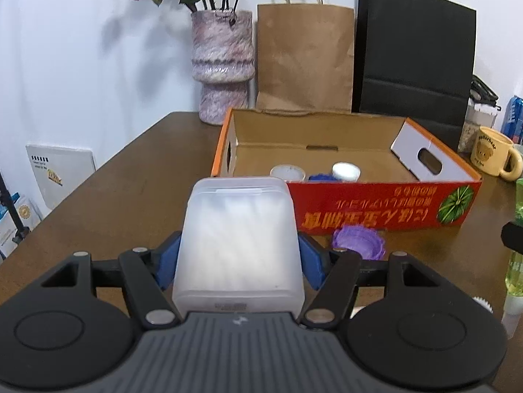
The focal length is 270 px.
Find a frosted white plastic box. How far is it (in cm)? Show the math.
Pixel: (239, 244)
Edge pixels: (179, 246), (299, 247)
Apparent size = √((299 − 179)² + (247 − 246)²) = 120 px
Real size ≈ 5.6 cm
Depth = focal length × real size ÷ apparent size = 270 × 5.6 ÷ 120 = 12.6 cm
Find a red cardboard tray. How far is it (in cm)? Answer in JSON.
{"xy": [382, 208], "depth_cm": 25.8}
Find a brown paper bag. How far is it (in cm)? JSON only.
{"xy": [305, 57], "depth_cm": 51.5}
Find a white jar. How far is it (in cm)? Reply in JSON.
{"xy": [346, 172], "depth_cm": 36.8}
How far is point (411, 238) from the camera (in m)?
0.27
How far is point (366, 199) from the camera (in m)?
0.25
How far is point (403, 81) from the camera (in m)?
0.45
